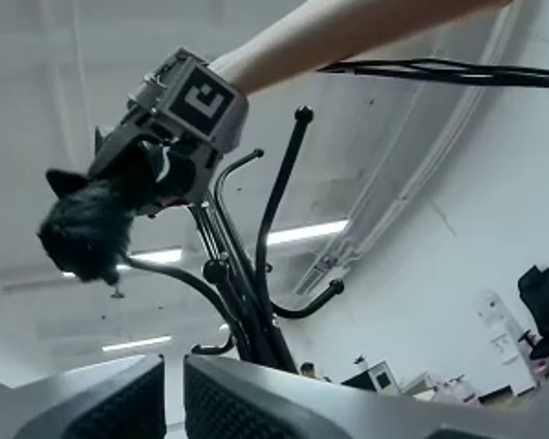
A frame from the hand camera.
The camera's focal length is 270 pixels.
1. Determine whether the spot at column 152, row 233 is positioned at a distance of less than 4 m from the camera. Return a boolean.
True
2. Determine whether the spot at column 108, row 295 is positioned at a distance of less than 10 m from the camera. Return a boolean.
True
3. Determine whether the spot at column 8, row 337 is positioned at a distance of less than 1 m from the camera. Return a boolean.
False
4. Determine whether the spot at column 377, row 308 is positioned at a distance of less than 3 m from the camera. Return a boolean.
False
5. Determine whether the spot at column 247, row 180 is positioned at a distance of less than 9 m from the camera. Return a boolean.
True
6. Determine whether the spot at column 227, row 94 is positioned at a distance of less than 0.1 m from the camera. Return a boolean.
False
